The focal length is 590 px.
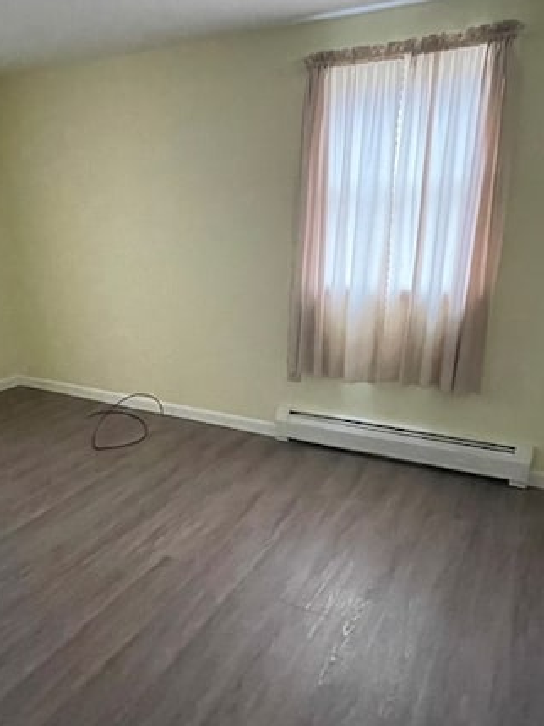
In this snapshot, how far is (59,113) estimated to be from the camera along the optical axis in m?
3.95

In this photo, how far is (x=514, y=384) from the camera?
3.03 meters

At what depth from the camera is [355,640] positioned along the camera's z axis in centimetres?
196

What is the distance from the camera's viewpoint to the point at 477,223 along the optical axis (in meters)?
2.87

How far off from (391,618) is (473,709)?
0.41 m

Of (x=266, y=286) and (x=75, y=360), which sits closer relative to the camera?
(x=266, y=286)

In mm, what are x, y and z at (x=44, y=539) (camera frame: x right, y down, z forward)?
(-1015, 791, 2476)

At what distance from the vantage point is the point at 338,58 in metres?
3.05

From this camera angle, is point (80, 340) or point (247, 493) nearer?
point (247, 493)

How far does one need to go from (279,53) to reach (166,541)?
2.50m

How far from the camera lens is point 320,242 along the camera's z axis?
3.24 m

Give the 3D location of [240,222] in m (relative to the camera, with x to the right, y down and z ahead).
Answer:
(-0.20, -0.79, 3.52)

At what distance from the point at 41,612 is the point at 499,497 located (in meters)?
2.15

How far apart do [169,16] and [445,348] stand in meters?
2.05

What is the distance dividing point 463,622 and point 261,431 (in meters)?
1.86

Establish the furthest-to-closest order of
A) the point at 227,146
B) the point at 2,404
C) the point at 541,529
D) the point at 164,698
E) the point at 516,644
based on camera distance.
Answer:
the point at 2,404 → the point at 227,146 → the point at 541,529 → the point at 516,644 → the point at 164,698

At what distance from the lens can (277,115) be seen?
330 centimetres

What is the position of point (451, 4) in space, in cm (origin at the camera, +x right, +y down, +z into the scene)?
(75, -153, 285)

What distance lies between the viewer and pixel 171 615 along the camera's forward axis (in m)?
2.02

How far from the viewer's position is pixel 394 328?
10.4 ft

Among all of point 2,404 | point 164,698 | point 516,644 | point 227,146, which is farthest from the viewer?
point 2,404

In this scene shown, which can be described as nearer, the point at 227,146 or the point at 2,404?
the point at 227,146

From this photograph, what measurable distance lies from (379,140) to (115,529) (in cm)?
221
